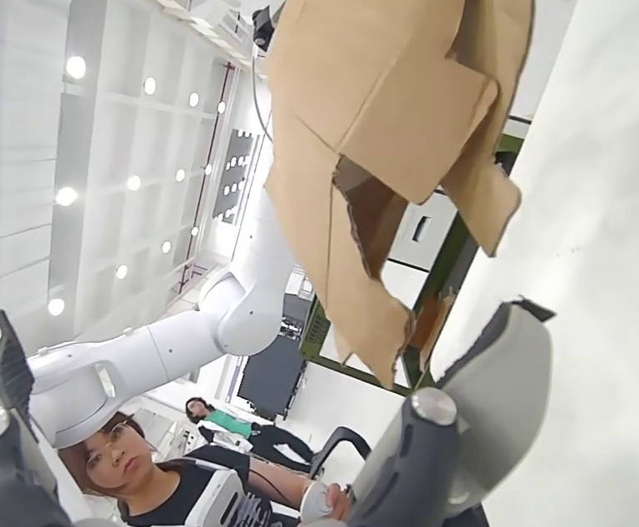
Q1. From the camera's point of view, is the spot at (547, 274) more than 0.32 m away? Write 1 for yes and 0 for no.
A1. 1

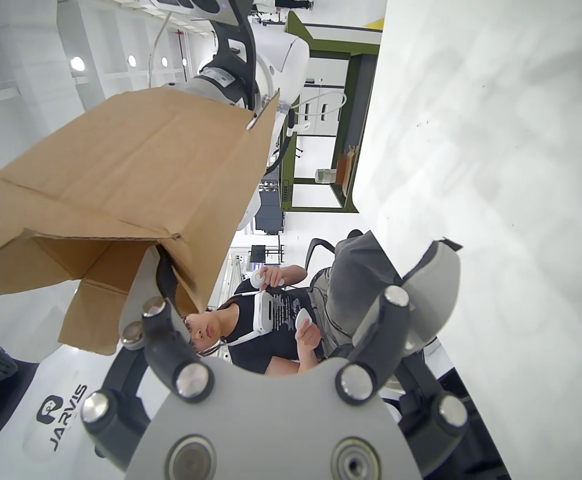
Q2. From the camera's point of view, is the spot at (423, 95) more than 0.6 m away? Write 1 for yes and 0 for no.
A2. 0

